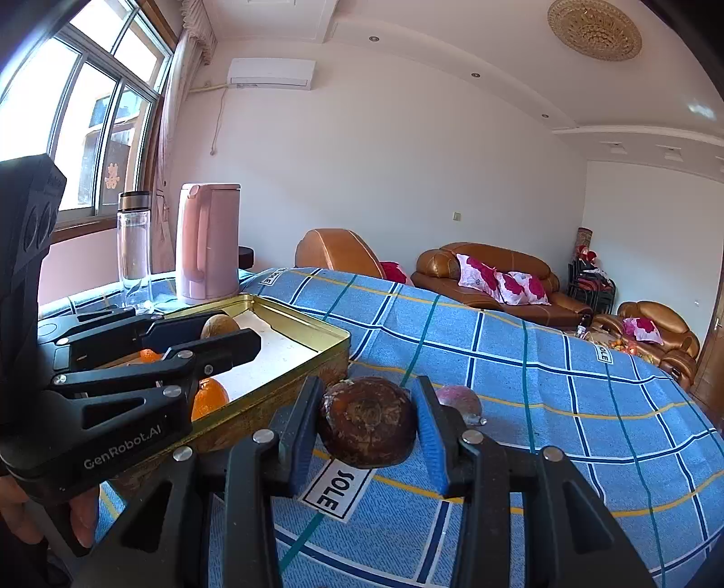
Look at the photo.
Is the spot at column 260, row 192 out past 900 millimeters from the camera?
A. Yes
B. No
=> A
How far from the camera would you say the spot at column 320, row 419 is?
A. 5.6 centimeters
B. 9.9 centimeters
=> B
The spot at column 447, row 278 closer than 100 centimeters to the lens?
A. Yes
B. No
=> B
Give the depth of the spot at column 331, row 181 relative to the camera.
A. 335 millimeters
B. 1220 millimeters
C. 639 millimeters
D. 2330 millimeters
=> D
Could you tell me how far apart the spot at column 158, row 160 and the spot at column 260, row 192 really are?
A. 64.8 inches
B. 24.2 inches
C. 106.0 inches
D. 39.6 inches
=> D
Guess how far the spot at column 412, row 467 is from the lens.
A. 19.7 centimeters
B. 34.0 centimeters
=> A
